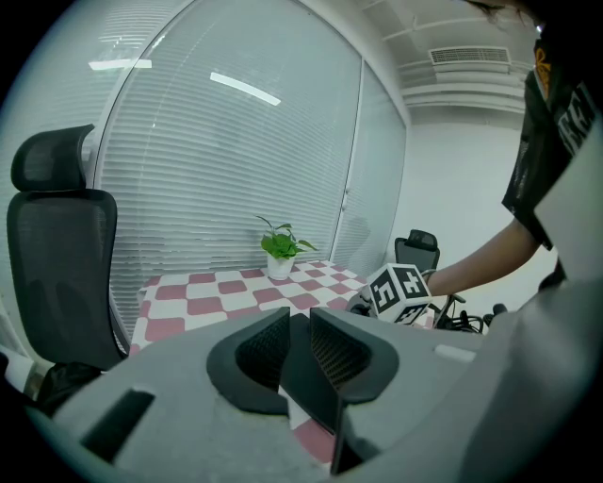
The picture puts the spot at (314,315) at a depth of 10.0 cm.
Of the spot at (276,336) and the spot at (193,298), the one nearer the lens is the spot at (276,336).
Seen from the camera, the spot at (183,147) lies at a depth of 32.4 cm.
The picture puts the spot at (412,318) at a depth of 16.8 cm.
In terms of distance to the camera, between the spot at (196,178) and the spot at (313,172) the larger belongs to the spot at (313,172).
